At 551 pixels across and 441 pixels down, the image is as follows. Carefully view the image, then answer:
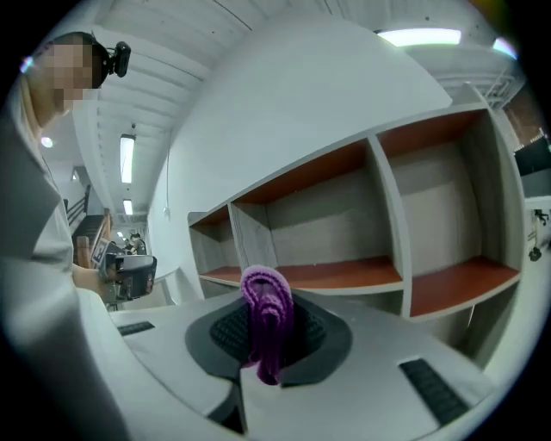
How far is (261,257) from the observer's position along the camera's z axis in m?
0.343

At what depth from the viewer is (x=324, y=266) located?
286 mm

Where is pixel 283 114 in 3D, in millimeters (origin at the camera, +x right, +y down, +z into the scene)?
(27, -350, 367)

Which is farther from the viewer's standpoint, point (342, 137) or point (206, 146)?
point (206, 146)

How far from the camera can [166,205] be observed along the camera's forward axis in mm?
1225

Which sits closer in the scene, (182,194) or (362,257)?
(362,257)

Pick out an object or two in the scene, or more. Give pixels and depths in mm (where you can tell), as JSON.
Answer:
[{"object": "cloth", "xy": [267, 320]}, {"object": "red shelf boards", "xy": [344, 274], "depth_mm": 214}]

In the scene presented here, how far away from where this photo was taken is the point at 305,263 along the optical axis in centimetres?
34.1

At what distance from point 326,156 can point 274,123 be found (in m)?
0.319

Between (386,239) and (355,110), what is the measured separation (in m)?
0.326

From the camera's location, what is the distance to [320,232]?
0.318 m

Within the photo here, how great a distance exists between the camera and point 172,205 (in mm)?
1068

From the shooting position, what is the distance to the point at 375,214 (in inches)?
9.50

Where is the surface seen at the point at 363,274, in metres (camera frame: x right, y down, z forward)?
(0.151, 0.095, 0.188)

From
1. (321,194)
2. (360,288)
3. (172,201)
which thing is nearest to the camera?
(360,288)

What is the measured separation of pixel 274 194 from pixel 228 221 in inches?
11.40

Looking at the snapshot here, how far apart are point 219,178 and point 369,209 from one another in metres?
0.597

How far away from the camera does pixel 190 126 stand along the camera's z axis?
848mm
